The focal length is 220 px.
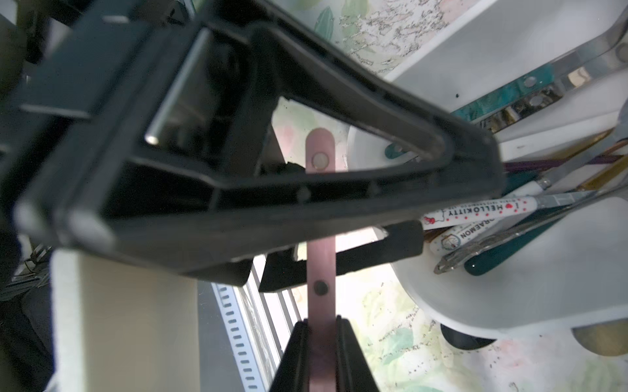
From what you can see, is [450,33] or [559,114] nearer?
[450,33]

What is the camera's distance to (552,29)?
0.15 m

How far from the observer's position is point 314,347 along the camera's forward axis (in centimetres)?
7.6

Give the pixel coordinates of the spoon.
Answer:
(321,268)

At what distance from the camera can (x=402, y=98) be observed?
0.198ft

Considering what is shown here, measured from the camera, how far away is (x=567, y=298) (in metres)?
0.13

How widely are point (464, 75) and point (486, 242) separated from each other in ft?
0.40

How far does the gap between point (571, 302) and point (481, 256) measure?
5.1 centimetres

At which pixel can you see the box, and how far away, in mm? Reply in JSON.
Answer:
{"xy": [510, 305], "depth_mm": 144}

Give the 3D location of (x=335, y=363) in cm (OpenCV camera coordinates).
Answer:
(0.6, 4.5, 6.5)

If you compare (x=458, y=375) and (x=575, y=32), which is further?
(x=458, y=375)

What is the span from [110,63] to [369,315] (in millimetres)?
247

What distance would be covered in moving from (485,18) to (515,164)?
0.301 ft

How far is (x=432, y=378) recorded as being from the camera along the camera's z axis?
0.673 feet

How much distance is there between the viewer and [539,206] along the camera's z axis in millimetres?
146

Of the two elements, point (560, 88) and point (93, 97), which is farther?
point (560, 88)

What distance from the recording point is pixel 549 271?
0.16 meters

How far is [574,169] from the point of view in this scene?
0.476 feet

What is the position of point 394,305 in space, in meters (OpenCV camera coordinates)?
(0.077, 0.095, 0.216)
